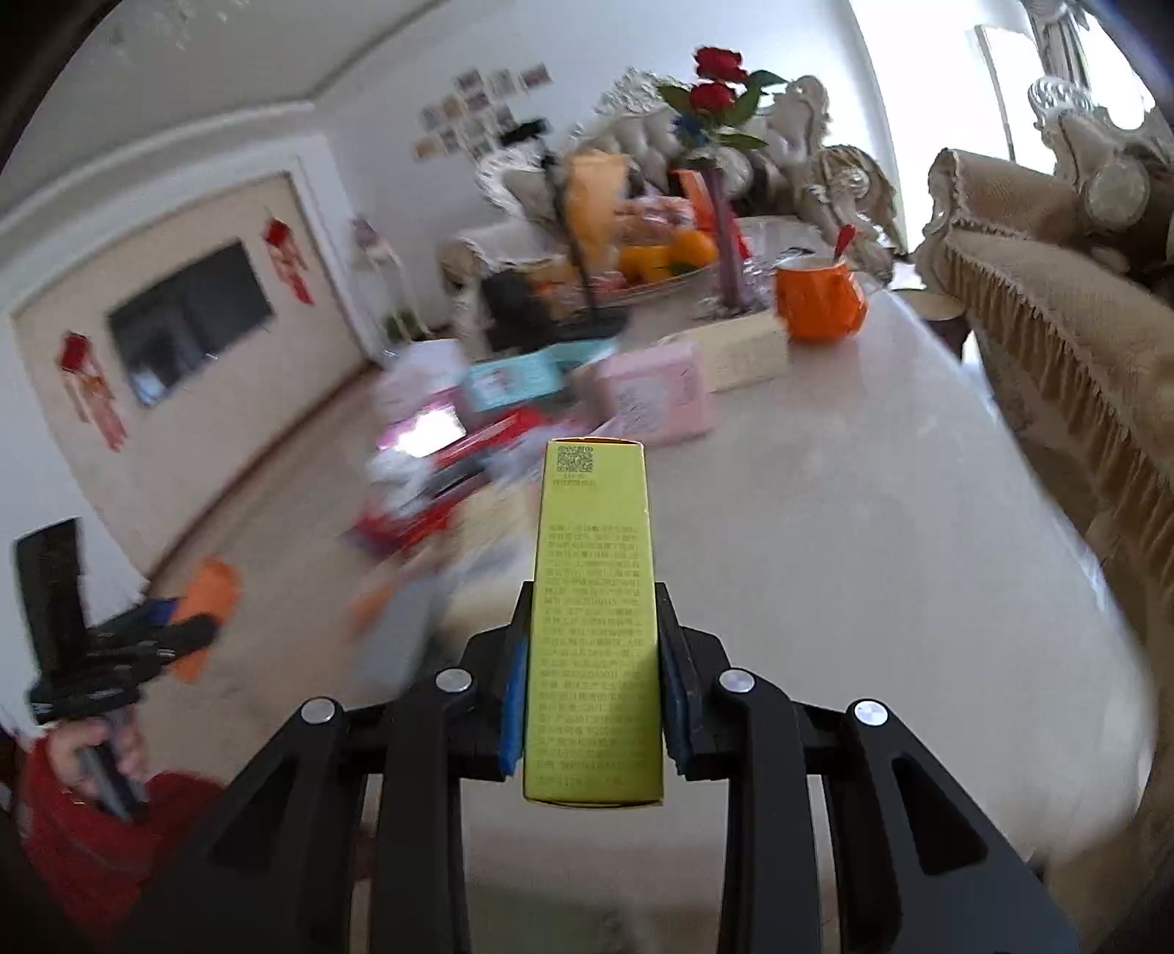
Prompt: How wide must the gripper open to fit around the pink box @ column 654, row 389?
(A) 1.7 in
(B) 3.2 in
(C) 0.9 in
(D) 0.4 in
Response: (B) 3.2 in

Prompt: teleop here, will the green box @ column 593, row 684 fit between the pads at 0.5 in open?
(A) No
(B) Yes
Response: (A) No

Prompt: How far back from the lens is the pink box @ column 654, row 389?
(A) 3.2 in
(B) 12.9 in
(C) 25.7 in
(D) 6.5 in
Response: (B) 12.9 in

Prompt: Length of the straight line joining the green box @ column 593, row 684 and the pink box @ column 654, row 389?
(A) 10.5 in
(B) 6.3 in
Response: (A) 10.5 in

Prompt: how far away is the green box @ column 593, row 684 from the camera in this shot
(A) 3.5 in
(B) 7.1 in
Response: (A) 3.5 in

